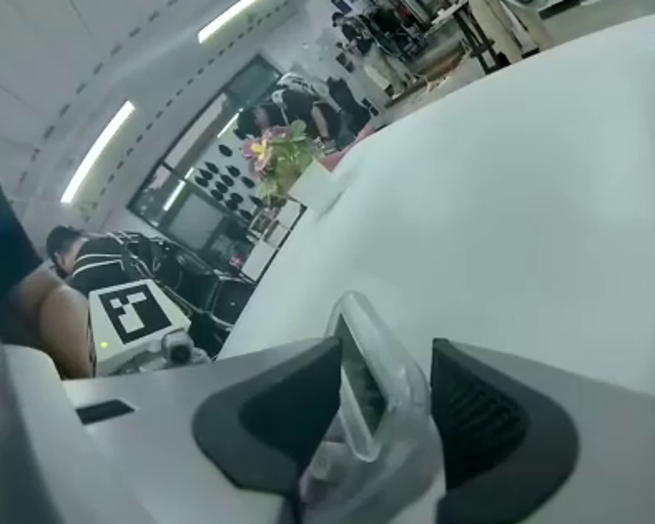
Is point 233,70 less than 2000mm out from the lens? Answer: no
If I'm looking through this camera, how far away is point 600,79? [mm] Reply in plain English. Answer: Estimated at 72mm.
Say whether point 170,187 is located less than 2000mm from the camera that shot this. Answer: no
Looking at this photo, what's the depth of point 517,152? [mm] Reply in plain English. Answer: Looks like 123mm.
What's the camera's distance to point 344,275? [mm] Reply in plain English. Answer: Around 250mm.
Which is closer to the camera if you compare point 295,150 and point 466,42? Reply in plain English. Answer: Point 295,150, it seems.
